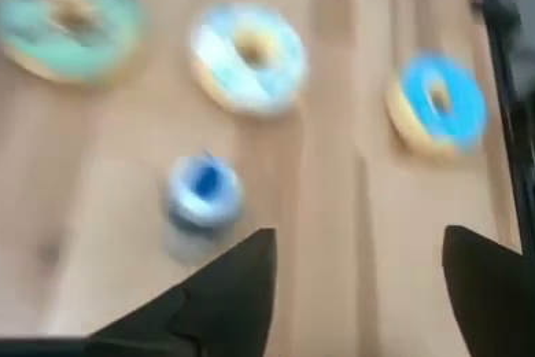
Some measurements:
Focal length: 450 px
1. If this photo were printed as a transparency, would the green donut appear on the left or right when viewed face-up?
left
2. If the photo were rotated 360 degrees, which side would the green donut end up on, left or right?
left
